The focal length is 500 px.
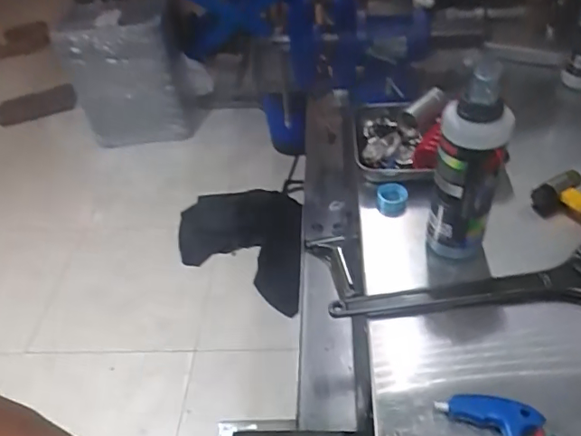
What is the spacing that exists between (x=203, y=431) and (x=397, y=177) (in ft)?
3.607

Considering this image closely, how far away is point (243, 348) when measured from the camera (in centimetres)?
181.0

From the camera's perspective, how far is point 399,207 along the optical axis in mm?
845

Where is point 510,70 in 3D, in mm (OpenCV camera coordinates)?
(473, -317, 1070)

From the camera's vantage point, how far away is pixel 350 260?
0.890m

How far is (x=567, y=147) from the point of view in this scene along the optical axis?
1.316 meters

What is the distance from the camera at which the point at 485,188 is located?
2.093ft

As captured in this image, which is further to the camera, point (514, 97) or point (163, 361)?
point (163, 361)

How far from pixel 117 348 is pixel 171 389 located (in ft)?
0.863

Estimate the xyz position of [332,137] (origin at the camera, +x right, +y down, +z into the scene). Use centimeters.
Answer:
(9.6, -18.3, 113.9)

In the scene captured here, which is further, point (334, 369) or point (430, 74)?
point (430, 74)

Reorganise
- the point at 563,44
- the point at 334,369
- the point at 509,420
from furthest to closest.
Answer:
1. the point at 563,44
2. the point at 334,369
3. the point at 509,420

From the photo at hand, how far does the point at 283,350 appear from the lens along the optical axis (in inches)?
69.80

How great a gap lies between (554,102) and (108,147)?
88.03 inches

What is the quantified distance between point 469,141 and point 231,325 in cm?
141.9

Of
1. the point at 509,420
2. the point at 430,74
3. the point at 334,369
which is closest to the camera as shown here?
the point at 509,420

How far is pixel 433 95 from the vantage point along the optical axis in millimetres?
942

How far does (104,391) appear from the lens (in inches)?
70.93

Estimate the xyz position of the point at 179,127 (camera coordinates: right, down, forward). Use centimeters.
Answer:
(-55.8, -45.6, 254.4)

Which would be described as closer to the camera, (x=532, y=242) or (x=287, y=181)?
(x=532, y=242)

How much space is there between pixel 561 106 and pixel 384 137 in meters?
0.558

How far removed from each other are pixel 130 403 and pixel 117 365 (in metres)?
0.145

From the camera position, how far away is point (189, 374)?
71.17 inches
